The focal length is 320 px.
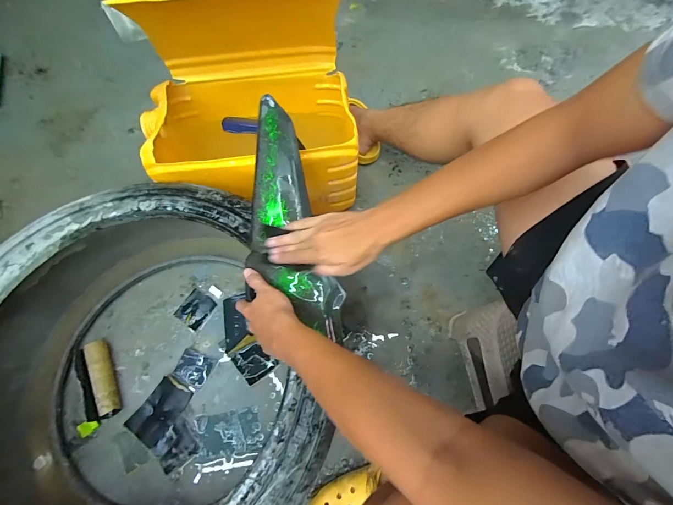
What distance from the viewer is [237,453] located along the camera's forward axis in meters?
0.583

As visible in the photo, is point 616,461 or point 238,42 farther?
point 238,42

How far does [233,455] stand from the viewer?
1.909 feet

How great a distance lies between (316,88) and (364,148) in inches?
7.38

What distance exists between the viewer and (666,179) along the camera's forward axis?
8.74 inches

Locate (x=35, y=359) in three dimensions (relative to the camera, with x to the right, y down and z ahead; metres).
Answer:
(-0.572, 0.203, 0.616)

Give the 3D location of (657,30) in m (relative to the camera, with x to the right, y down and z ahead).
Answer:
(1.052, -0.727, 1.061)

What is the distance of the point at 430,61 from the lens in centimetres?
101.3

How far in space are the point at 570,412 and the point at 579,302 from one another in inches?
3.63

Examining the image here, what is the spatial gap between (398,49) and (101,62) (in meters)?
0.939

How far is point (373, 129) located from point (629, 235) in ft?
2.031

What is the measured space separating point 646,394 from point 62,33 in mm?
1596

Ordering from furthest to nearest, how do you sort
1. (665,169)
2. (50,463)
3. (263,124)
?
(50,463) → (263,124) → (665,169)

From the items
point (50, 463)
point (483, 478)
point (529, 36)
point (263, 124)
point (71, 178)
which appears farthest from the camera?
point (529, 36)

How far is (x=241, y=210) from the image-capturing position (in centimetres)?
53.2

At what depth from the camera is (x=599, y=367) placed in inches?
8.87

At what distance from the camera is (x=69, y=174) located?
84.0 centimetres

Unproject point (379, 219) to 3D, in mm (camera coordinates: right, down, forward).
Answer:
(53, -40, 401)

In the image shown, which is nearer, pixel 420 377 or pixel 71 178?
pixel 420 377

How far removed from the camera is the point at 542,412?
0.912 feet

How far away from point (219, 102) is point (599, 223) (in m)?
0.726

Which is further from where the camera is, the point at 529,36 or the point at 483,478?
the point at 529,36

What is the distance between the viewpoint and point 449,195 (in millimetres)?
363
